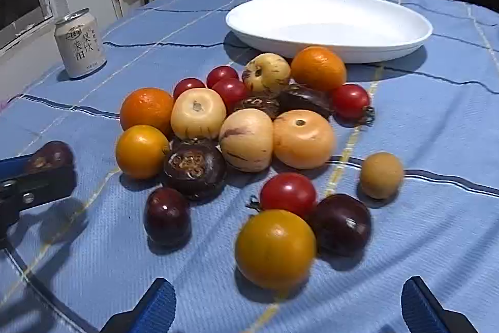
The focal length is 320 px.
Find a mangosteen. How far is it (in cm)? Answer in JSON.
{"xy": [55, 152], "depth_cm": 15.2}
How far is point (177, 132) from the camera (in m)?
0.217
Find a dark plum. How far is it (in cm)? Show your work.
Location: (342, 223)
Opposite edges: (331, 195), (353, 257)
Apparent span = sqrt((353 - 331)**2 + (257 - 195)**2) = 66 px
True span ~ 3.4 cm
Depth = focal length * true span / apparent span = 320 * 3.4 / 66 = 16.5 cm
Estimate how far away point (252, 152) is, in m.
0.188
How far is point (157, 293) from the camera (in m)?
0.099
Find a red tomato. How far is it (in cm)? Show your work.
Location: (287, 194)
Opposite edges: (261, 187), (316, 199)
Apparent span = sqrt((316 - 261)**2 + (199 - 187)**2) = 56 px
True span ~ 3.0 cm
Depth = focal length * true span / apparent span = 320 * 3.0 / 56 = 17.1 cm
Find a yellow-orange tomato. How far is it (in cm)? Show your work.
Location: (275, 248)
Opposite edges: (261, 287), (289, 212)
Apparent span = sqrt((289 - 261)**2 + (287 - 212)**2) = 80 px
True span ~ 3.7 cm
Depth = focal length * true span / apparent span = 320 * 3.7 / 80 = 14.8 cm
